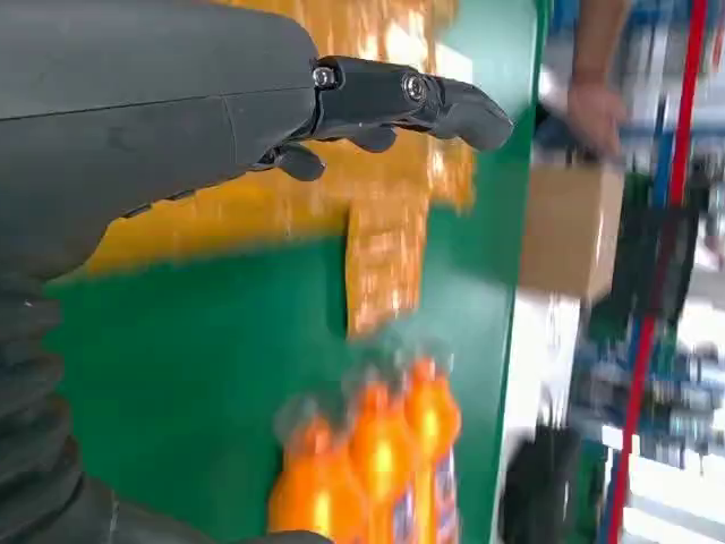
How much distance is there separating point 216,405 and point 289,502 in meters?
0.097

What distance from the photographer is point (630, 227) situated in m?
1.860

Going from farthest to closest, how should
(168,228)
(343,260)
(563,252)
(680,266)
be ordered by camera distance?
1. (680,266)
2. (563,252)
3. (343,260)
4. (168,228)

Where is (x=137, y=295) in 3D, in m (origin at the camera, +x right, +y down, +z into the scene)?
(-0.122, 0.013, 0.271)

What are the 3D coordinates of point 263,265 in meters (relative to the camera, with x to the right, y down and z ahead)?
(-0.069, -0.004, 0.345)

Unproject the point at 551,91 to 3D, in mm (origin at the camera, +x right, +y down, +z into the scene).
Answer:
(292, -280, 750)

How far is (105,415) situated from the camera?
0.265 m

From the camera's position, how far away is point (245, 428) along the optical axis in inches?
13.91

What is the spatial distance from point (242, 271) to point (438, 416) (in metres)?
0.270

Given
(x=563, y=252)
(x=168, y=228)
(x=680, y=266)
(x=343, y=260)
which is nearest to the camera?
(x=168, y=228)

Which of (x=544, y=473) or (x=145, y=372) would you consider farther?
(x=544, y=473)

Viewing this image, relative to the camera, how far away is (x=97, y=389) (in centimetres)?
25.9

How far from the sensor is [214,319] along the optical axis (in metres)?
0.316

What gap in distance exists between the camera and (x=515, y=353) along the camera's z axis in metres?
0.820

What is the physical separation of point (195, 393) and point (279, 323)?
80 mm

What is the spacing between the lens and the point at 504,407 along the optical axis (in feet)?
2.718

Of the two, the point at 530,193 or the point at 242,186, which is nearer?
the point at 242,186

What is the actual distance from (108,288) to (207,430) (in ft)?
0.397

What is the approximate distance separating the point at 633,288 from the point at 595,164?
4.353 feet

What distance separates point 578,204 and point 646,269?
133.1cm

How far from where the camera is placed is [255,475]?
37.0 centimetres

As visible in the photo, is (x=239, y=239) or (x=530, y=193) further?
(x=530, y=193)

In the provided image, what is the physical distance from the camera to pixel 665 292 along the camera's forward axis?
1.791 meters
